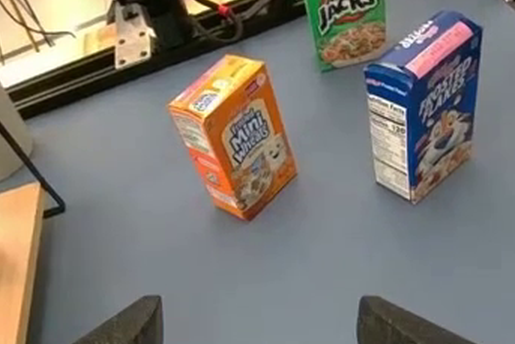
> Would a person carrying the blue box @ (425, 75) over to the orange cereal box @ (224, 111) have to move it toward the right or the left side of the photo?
left
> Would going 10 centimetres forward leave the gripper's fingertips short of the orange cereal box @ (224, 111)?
yes
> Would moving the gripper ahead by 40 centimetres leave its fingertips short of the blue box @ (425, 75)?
no
